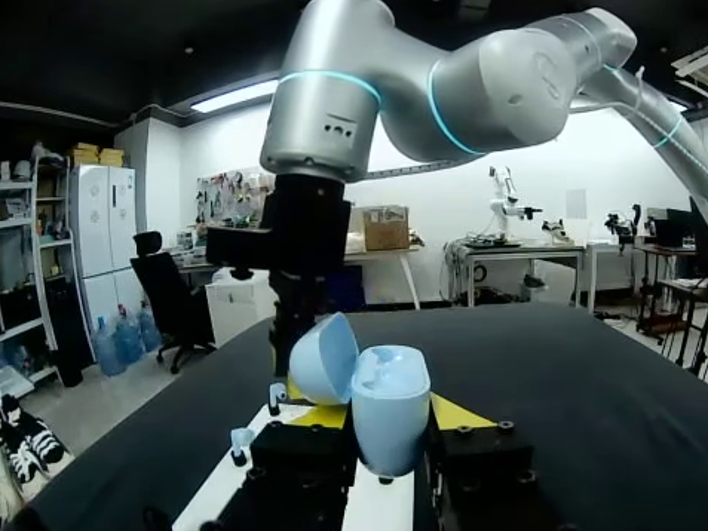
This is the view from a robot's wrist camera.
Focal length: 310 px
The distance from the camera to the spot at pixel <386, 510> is 16 centimetres.
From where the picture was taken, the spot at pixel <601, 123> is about 249 centimetres away.
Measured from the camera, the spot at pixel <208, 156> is 342 centimetres away.
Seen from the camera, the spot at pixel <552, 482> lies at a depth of 15 centimetres.
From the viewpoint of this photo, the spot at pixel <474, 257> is 207 centimetres away.
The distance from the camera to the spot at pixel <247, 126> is 329 centimetres.
